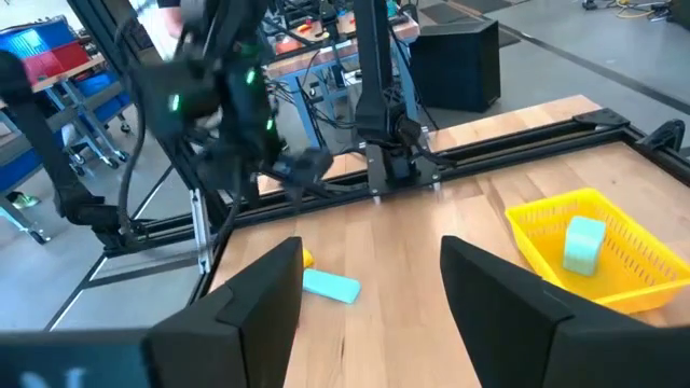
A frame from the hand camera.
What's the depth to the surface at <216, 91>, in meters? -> 0.34 m.
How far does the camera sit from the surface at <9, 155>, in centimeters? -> 268 cm, roughly.
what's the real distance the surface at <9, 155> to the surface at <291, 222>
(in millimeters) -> 3248 mm or so.
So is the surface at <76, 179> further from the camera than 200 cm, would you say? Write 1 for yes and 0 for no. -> 0
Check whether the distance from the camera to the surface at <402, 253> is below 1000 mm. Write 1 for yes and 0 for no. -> 1
